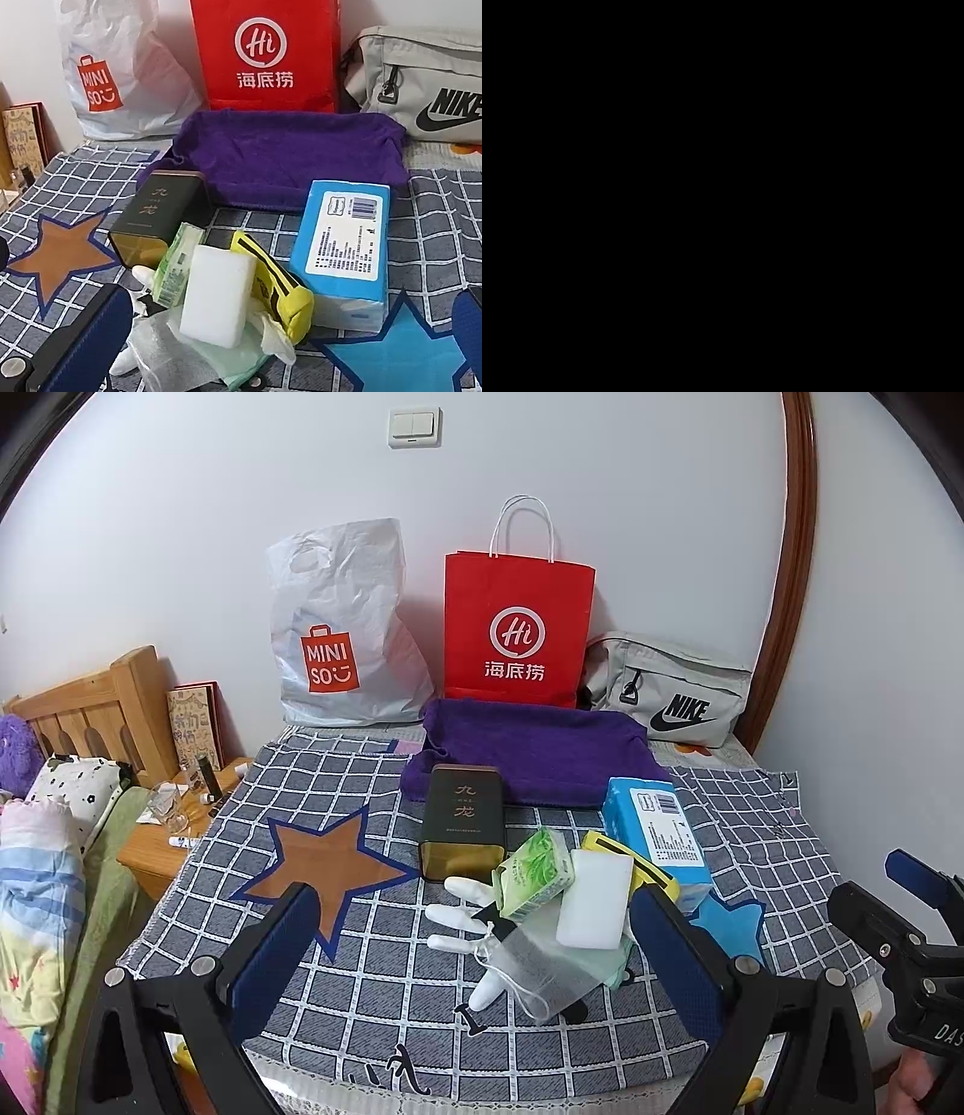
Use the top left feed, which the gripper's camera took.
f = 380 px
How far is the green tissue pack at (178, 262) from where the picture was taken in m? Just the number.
0.317

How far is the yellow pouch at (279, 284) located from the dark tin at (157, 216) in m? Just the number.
0.169

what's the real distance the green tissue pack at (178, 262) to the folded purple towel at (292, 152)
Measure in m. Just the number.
0.318

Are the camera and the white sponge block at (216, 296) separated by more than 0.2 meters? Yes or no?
Yes.

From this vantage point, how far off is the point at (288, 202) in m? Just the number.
0.456

